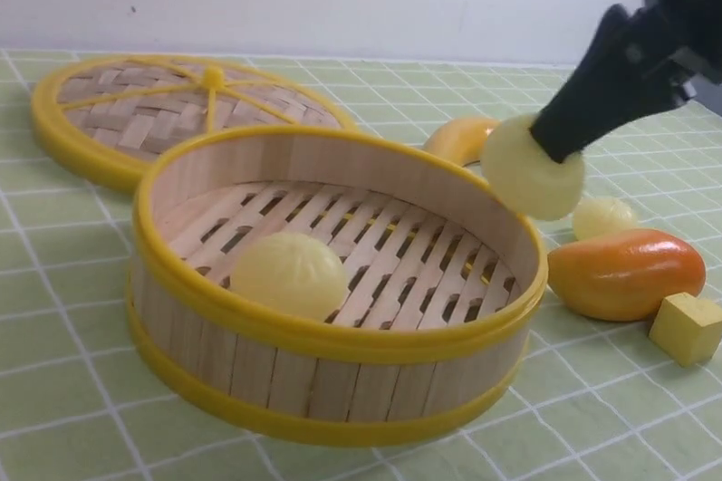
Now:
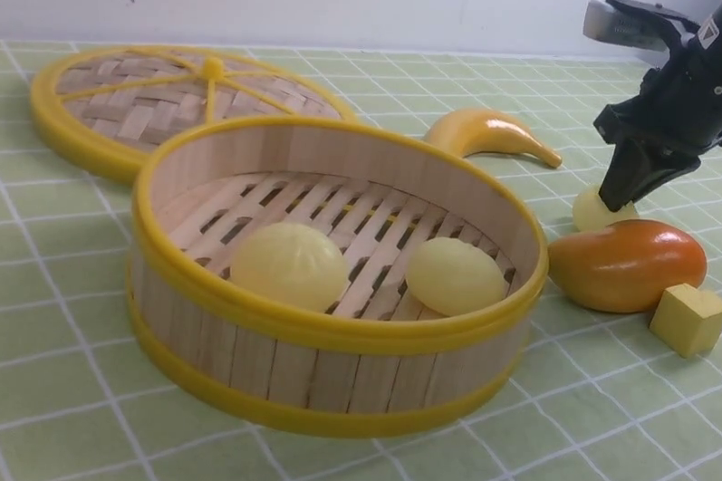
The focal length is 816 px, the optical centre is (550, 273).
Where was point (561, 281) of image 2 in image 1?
[560, 289]
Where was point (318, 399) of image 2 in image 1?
[318, 407]
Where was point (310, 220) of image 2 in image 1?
[310, 229]
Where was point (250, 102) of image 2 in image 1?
[251, 111]
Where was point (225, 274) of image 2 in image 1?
[225, 283]
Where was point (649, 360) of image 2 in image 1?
[648, 369]
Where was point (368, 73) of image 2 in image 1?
[368, 82]
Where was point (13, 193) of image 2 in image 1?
[13, 202]
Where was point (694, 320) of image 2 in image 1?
[693, 328]
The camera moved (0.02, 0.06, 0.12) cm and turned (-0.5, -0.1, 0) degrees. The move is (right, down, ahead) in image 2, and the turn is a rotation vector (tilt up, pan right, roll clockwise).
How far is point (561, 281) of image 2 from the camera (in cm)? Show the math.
In image 1: (560, 289)
Lens distortion: small
With the camera's turn undone = (560, 289) rotated by (0.5, 0.1, 0) degrees = (561, 282)
Disparity in y = 282 - 281 = 1 px, too small to triangulate
Depth ≈ 54.5 cm
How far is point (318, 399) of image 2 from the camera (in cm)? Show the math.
In image 1: (318, 407)
Lens distortion: small
With the camera's turn undone = (318, 407) rotated by (0.5, 0.1, 0) degrees = (320, 400)
Disparity in x = 320 - 318 = 2 px, too small to triangulate
Depth ≈ 38.0 cm
